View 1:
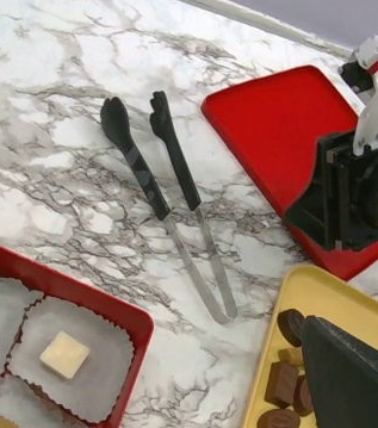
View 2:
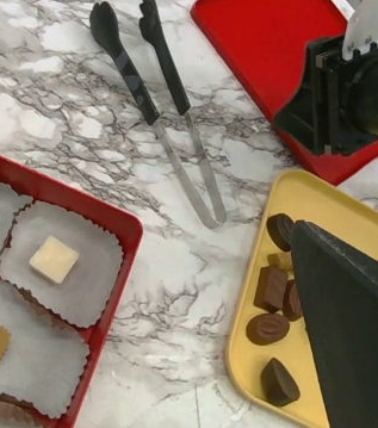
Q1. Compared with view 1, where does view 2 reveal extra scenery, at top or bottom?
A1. bottom

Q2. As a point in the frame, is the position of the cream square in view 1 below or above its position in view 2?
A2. below

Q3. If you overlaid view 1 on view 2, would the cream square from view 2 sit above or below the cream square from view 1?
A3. above

